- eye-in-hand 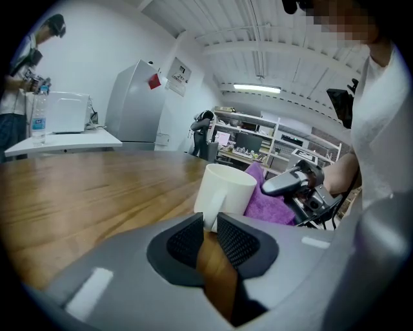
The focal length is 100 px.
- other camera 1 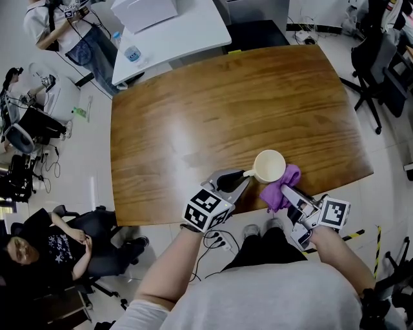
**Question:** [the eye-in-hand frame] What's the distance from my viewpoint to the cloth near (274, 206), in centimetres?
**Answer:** about 14 cm

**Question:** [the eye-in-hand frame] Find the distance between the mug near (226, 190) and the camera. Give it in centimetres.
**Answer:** about 12 cm

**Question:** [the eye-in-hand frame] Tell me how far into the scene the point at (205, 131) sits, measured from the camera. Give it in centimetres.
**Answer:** about 137 cm

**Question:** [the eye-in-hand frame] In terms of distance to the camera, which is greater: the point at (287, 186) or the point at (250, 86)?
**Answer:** the point at (250, 86)

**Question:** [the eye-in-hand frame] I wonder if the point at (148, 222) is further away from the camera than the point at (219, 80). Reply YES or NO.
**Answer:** NO

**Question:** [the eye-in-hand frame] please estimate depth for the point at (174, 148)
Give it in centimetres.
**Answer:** about 220 cm

